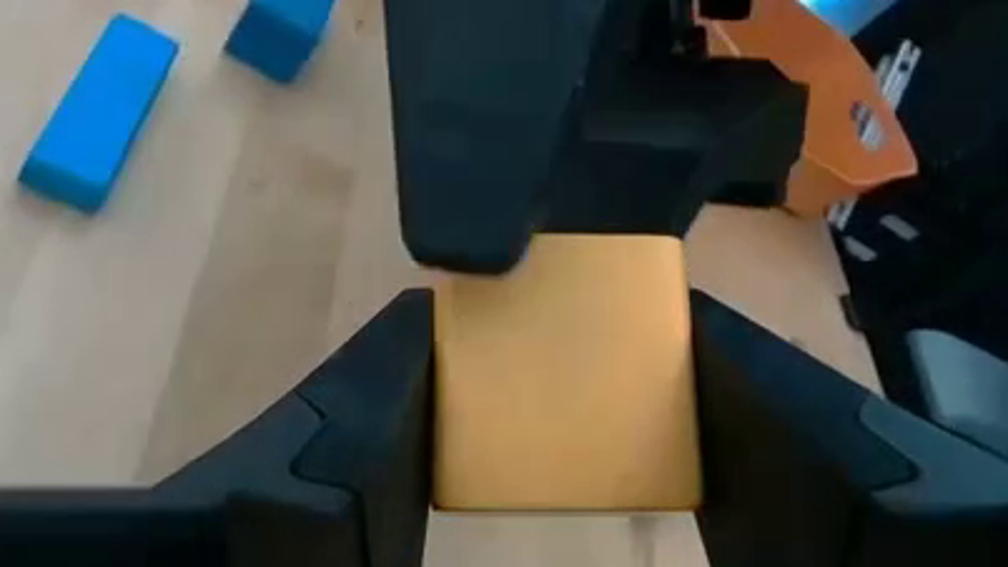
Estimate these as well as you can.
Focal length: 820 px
Operator: What does the light-blue cube at (86, 139) measure across? Answer in mm. Roughly is fine.
Robot: 23 mm
